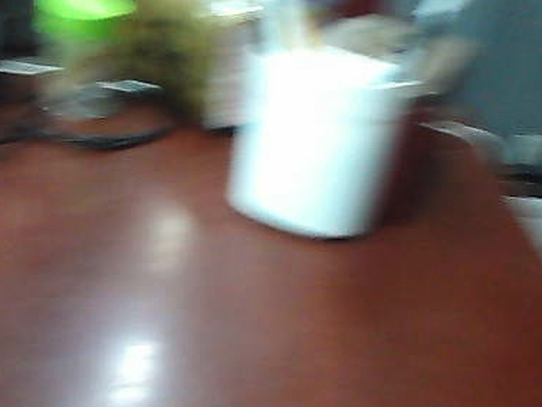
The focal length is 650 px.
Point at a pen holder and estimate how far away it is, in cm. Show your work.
Location: (314, 148)
Edge pixels: (293, 232), (341, 50)
Size in the image = sqrt((341 - 293)^2 + (232 - 50)^2) = 188 px
Physical size: about 11.1 cm
Distance = focal length * physical size / size in the image = 650 * 11.1 / 188 = 38.4 cm
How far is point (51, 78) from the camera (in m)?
0.486
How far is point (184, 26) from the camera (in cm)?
48.6
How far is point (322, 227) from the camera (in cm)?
39.8
